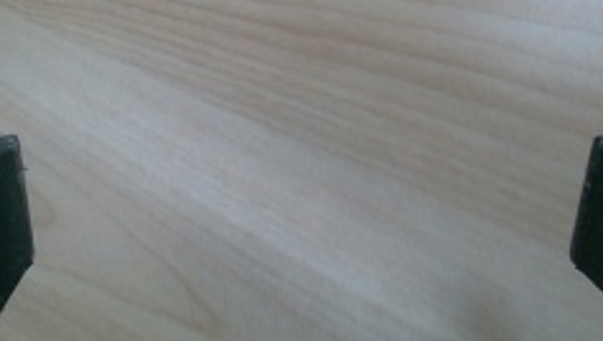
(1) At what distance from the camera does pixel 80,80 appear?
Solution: 15.2 centimetres
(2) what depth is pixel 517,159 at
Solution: 13.9 centimetres
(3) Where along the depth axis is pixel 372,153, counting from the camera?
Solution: 14.1 centimetres
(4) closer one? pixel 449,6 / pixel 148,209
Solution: pixel 148,209
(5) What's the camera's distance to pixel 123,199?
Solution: 13.5 centimetres
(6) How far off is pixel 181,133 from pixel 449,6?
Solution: 8.6 centimetres
